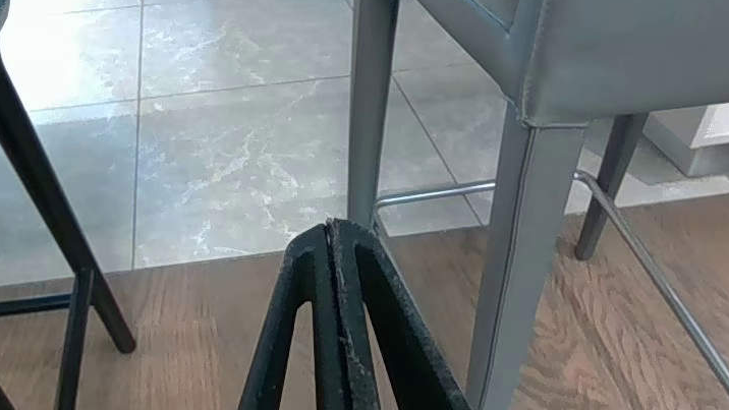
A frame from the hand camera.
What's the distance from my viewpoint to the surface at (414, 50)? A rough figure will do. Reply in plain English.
About 175 cm from the camera.
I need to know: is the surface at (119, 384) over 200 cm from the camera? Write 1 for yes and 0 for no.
0
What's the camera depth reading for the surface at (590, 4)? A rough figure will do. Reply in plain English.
Its depth is about 38 cm.
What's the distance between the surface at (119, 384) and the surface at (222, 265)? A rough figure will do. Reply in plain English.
The distance is about 28 cm.
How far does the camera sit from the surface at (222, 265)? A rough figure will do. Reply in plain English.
Somewhere near 109 cm.
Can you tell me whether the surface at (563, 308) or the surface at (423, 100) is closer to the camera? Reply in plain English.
The surface at (563, 308) is nearer the lens.
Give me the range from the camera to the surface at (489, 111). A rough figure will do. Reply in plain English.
151 cm, roughly.
